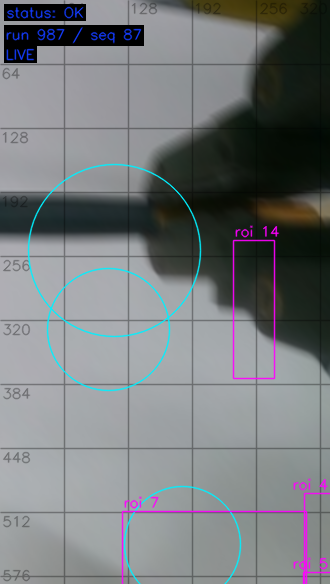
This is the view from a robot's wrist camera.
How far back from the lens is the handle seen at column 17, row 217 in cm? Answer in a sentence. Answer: Seen from the camera, the handle seen at column 17, row 217 lies at a depth of 8.5 centimetres.
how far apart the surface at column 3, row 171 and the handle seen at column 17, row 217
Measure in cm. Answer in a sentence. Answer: The distance of the surface at column 3, row 171 from the handle seen at column 17, row 217 is about 19.5 centimetres.
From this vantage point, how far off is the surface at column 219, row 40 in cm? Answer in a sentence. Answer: The camera is separated from the surface at column 219, row 40 by 23.1 centimetres.
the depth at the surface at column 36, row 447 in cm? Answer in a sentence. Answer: The depth at the surface at column 36, row 447 is 24.2 centimetres.
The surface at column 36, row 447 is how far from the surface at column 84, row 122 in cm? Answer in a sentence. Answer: The distance separating the surface at column 84, row 122 and the surface at column 36, row 447 is roughly 16.1 centimetres.
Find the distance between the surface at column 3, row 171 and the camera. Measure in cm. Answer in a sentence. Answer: From where the picture was taken, the surface at column 3, row 171 is about 26.3 centimetres away.
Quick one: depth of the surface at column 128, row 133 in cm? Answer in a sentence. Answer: The depth at the surface at column 128, row 133 is 24.2 centimetres.
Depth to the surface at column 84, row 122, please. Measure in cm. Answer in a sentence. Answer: The distance between the lens and the surface at column 84, row 122 is 25.0 centimetres.
